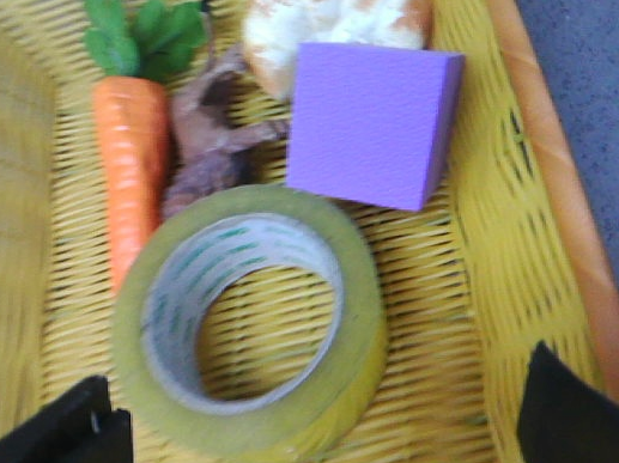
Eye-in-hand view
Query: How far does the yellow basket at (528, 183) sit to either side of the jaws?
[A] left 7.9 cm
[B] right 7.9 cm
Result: B
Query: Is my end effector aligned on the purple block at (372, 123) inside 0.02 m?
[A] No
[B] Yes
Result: A
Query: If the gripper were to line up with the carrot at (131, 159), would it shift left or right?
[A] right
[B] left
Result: B
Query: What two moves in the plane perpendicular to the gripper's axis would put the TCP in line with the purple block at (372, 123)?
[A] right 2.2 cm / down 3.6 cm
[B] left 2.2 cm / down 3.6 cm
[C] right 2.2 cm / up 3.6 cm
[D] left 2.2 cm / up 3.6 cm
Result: C
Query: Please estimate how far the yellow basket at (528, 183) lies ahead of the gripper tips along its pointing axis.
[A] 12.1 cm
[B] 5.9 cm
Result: A
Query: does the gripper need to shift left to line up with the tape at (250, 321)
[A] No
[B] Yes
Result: B
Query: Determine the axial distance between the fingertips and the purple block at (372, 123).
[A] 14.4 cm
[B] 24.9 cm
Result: A
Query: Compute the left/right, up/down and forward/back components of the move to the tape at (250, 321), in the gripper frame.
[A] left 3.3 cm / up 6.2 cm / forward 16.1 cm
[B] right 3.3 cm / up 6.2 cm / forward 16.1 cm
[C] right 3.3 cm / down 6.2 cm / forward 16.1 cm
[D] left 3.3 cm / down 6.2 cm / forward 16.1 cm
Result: D
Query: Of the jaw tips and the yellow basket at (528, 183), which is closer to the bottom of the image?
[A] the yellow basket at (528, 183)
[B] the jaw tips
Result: B
